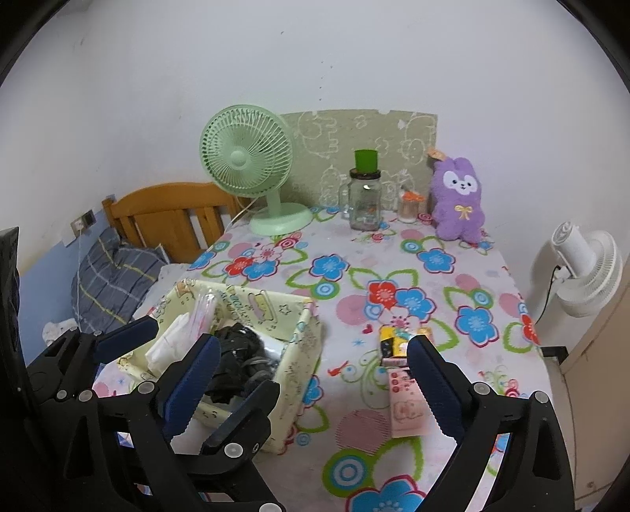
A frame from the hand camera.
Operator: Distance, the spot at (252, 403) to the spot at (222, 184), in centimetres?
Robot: 52.2
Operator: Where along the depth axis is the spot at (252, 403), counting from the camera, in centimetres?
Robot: 9.1
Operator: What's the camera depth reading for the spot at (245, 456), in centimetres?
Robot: 6.5
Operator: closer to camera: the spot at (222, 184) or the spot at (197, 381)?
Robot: spot at (197, 381)
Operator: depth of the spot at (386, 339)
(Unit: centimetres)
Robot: 29.0
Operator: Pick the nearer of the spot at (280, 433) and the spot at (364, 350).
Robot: spot at (280, 433)
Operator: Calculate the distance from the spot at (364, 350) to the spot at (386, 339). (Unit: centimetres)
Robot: 3.5
